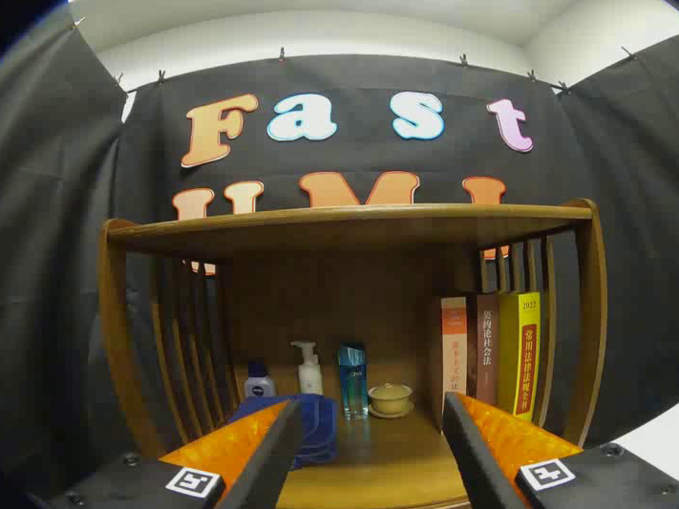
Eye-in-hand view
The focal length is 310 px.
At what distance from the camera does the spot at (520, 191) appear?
38.2 inches.
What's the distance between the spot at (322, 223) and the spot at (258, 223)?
2.4 inches.
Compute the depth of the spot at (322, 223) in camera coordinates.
11.8 inches.
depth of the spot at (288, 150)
39.6 inches.
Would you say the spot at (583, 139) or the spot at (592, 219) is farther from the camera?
The spot at (583, 139).
